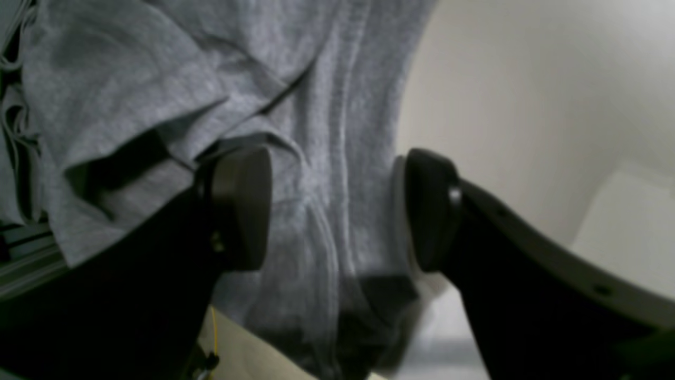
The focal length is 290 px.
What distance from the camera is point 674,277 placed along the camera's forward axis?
0.310 ft
